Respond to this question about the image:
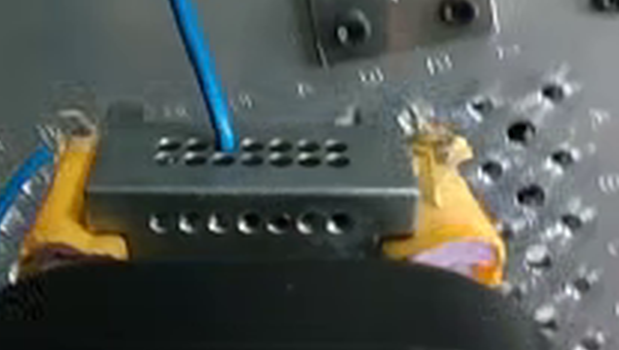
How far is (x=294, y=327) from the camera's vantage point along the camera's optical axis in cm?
8.2

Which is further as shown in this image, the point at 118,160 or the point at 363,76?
the point at 363,76

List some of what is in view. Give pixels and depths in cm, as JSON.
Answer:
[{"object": "grey connector", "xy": [246, 207], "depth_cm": 11.8}]

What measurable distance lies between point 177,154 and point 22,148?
0.17m

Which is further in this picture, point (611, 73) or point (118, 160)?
point (611, 73)

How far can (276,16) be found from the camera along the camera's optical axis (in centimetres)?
26.3

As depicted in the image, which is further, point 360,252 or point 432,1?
point 432,1

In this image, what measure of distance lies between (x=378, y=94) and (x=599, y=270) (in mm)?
86

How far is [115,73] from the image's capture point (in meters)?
0.27

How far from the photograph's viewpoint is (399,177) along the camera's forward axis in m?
0.12

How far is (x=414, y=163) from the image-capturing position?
12.3 cm

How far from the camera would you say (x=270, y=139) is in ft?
0.42

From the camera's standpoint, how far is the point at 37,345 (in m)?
0.08

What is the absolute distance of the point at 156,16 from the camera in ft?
0.86

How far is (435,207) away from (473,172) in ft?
0.50

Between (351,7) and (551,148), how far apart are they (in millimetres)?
73

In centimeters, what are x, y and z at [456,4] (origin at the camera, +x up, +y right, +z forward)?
(4.8, 4.1, 25.3)

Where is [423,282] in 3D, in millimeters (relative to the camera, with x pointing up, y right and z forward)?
(-10, 11, 88)
